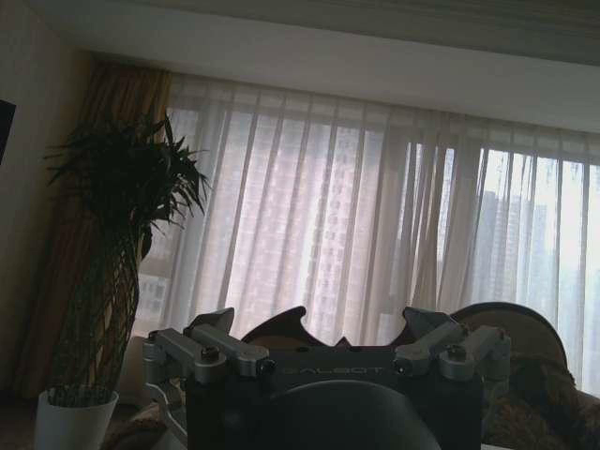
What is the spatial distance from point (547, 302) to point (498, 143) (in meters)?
1.132

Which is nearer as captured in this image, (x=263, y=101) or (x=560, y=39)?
(x=560, y=39)

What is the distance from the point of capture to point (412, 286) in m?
2.464

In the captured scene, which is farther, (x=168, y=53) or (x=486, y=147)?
(x=486, y=147)

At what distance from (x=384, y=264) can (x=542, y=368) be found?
1097mm

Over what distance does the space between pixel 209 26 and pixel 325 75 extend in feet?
2.332

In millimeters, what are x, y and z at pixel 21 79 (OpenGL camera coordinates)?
(-1508, 811, -1976)

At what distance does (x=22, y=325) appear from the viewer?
7.492 feet

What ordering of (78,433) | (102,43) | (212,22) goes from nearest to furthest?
(78,433) → (212,22) → (102,43)

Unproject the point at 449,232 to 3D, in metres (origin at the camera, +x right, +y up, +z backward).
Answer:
(1.014, -0.016, -2.525)

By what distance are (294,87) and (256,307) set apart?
1.480m

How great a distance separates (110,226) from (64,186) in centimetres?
89.9

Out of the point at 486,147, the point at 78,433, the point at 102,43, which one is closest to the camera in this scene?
the point at 78,433

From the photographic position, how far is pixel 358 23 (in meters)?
1.759

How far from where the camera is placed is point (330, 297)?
2.459 m

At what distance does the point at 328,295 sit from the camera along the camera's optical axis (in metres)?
2.461

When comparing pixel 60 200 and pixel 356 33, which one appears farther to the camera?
pixel 60 200

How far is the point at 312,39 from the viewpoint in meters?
1.870

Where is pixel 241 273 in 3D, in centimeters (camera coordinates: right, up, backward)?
(-40.3, -29.3, -248.6)

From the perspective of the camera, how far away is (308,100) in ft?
8.657

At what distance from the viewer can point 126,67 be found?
2.529 metres

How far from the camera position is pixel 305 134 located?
2.609 m

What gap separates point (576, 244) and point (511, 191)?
0.548 meters
